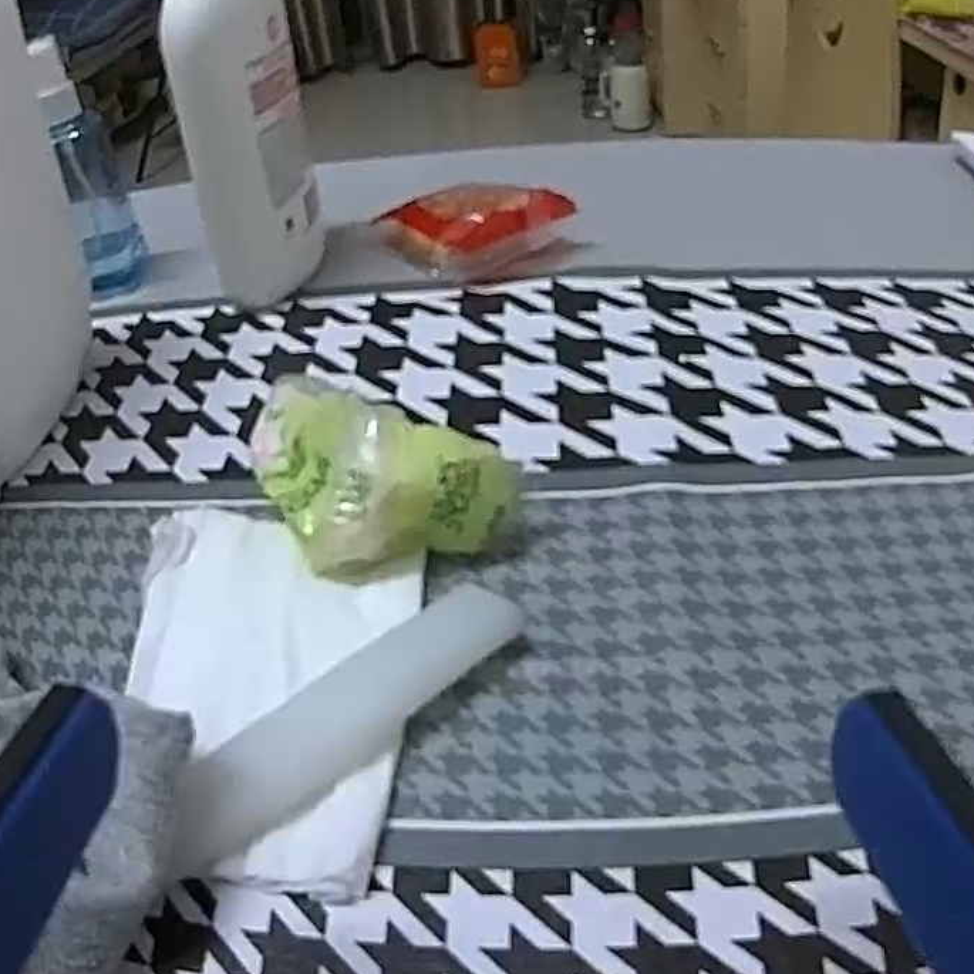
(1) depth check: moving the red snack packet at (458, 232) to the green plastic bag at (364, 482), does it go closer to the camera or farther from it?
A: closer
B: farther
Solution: A
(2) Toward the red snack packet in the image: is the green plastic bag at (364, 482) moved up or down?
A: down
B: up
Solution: B
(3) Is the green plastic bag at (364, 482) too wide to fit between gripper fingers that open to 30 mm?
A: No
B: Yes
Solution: B
